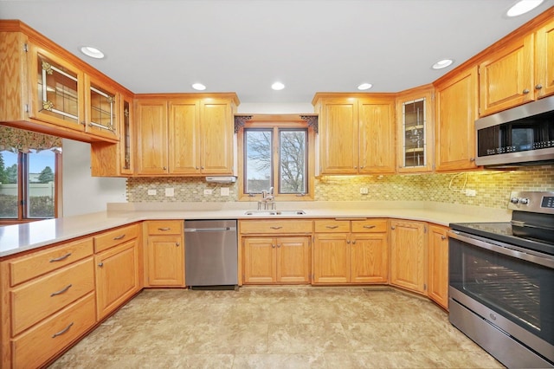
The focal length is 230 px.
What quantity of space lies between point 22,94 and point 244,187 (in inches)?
86.6

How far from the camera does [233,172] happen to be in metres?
2.81

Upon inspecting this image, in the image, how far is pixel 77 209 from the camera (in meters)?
3.00

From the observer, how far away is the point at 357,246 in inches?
101

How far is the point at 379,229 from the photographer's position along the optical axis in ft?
8.41

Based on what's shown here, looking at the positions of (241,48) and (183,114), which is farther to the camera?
(183,114)

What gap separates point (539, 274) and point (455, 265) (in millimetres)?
580

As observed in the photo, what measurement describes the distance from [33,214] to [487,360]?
217 inches

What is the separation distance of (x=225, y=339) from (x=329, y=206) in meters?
1.97

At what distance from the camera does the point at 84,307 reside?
1.76 m

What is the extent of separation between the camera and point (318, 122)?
2871 mm

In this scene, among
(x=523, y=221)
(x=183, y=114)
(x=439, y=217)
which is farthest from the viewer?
(x=183, y=114)

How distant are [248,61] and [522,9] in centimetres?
192

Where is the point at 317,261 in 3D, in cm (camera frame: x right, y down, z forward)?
(46, 87, 257)

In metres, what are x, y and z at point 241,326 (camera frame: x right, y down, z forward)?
(-0.31, 1.22, 1.93)

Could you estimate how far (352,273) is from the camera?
2561 mm

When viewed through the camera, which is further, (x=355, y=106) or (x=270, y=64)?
(x=355, y=106)

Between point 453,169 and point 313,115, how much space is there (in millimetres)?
1622

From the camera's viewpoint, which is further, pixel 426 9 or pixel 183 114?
pixel 183 114

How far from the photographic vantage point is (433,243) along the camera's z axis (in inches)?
87.0

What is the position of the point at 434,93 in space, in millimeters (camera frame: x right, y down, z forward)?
(1756, -1011, 2520)

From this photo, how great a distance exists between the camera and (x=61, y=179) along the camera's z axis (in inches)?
118

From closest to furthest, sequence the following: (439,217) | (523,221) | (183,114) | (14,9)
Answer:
(14,9), (523,221), (439,217), (183,114)
